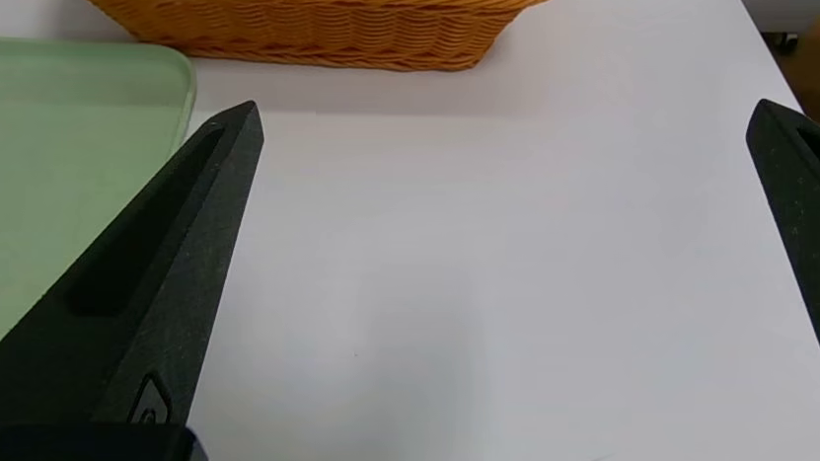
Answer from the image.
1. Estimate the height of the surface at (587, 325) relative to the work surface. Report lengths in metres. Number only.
0.000
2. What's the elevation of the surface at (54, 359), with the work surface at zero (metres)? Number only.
0.213
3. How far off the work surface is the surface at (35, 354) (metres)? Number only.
0.213
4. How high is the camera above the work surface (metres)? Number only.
0.287
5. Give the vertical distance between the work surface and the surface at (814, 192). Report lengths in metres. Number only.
0.213
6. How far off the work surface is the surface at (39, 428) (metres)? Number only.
0.217
